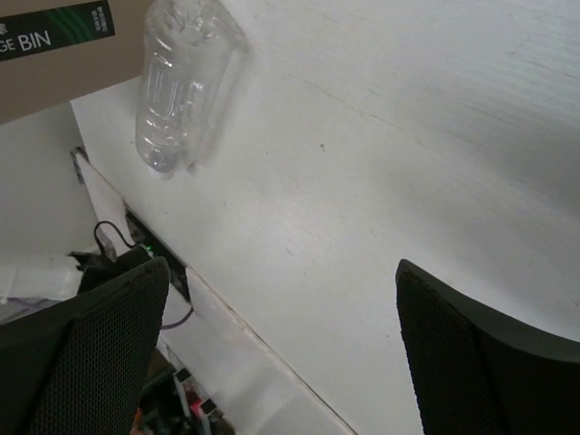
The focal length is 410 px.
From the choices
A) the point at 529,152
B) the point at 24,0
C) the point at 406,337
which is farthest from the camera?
the point at 24,0

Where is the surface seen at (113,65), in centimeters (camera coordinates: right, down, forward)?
(-15.3, -13.2, 35.6)

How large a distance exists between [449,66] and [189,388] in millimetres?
1054

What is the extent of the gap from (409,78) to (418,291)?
14.6 cm

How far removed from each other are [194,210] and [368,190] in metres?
0.30

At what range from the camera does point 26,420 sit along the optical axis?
7.3cm

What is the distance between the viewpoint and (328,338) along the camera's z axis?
0.42 m

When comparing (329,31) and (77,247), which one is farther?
(77,247)

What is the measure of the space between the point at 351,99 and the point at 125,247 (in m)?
0.78

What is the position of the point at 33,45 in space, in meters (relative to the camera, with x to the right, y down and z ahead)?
(-0.184, -0.124, 0.296)

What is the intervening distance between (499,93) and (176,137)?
0.27 metres

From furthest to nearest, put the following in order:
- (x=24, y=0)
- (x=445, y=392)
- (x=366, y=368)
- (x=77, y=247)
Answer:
(x=77, y=247) > (x=366, y=368) > (x=24, y=0) > (x=445, y=392)

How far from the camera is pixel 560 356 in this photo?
0.207 ft

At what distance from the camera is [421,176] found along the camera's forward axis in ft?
0.81

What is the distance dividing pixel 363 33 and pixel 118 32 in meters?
0.22

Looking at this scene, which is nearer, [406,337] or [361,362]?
[406,337]

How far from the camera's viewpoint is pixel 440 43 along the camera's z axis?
201mm

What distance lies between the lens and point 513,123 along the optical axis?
192 millimetres

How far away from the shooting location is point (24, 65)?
30.1 centimetres

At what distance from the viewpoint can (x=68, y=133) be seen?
0.84m

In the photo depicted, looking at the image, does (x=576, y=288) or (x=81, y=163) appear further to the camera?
(x=81, y=163)

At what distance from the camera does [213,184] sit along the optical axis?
45.7 centimetres

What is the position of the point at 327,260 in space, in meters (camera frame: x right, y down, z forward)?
(0.033, 0.038, 0.360)
